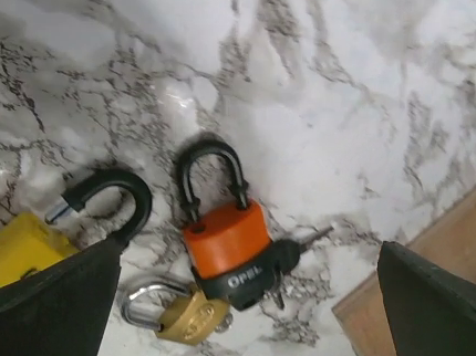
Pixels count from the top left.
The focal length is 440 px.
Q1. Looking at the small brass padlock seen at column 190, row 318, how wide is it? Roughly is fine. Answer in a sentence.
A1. To fit around the small brass padlock seen at column 190, row 318, the fingers should spread 3 cm.

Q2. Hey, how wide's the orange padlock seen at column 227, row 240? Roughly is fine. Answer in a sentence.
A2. The orange padlock seen at column 227, row 240 measures 4 cm across.

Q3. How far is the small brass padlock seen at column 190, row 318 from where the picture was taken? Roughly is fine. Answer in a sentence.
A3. The small brass padlock seen at column 190, row 318 is at a depth of 25 cm.

